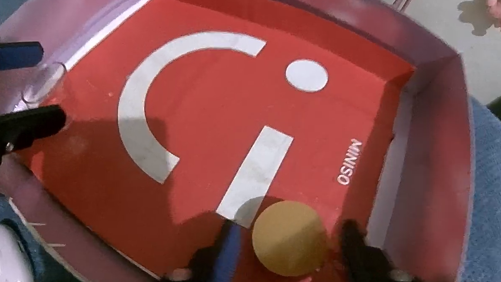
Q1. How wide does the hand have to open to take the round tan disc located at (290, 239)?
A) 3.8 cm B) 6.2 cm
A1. A

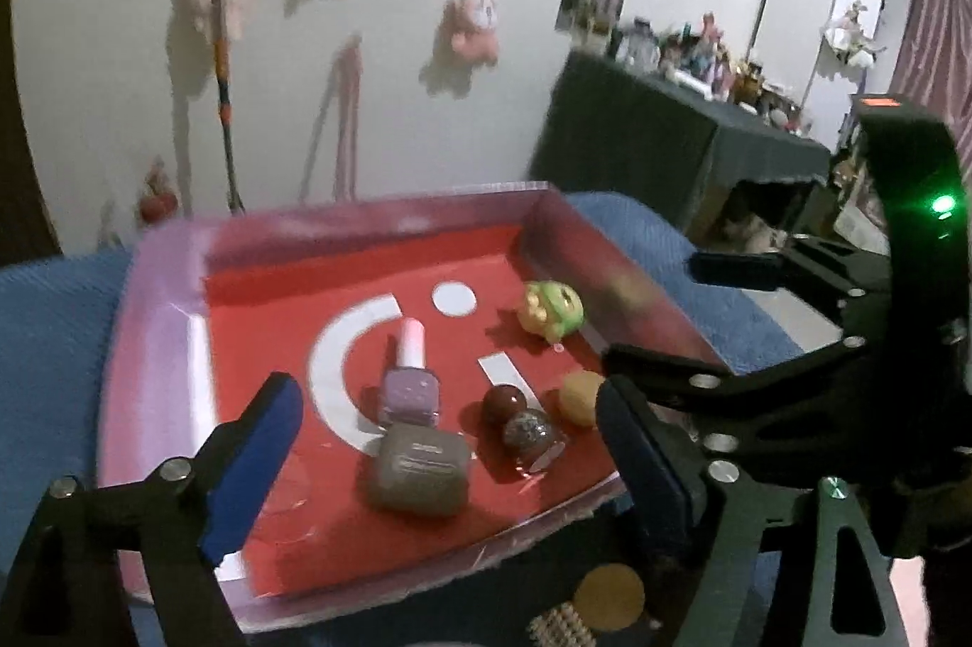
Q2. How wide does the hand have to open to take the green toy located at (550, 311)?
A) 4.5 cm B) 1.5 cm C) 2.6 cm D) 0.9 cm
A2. A

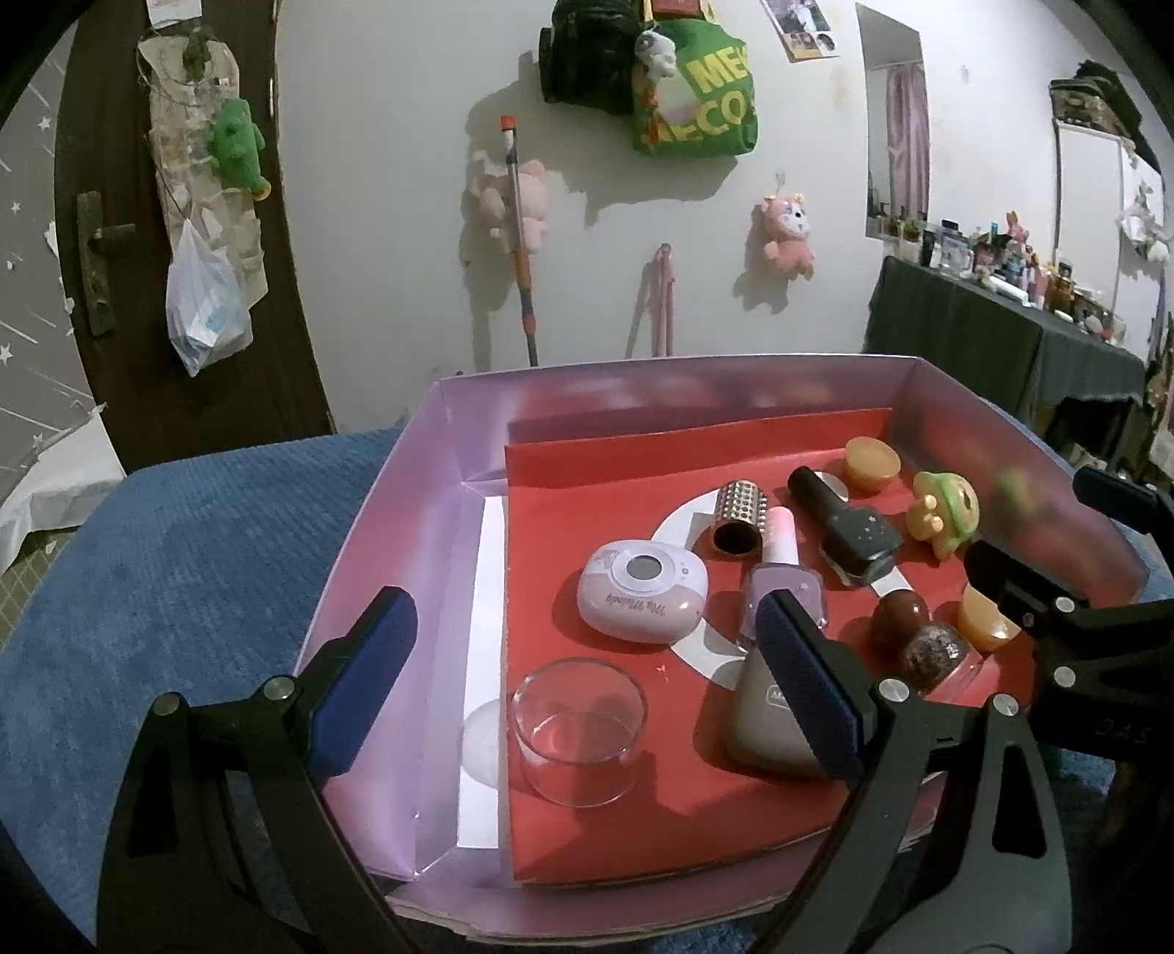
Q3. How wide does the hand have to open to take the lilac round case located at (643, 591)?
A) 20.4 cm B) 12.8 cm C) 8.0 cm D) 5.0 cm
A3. D

